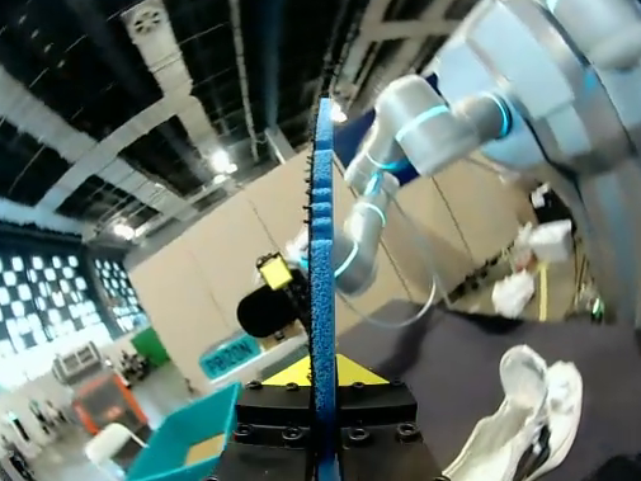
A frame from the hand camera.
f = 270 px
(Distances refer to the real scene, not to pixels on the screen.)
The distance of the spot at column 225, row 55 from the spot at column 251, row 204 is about 12.8ft.
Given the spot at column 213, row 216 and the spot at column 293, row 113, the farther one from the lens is the spot at column 293, row 113.
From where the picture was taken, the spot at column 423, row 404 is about 1.4ft away.
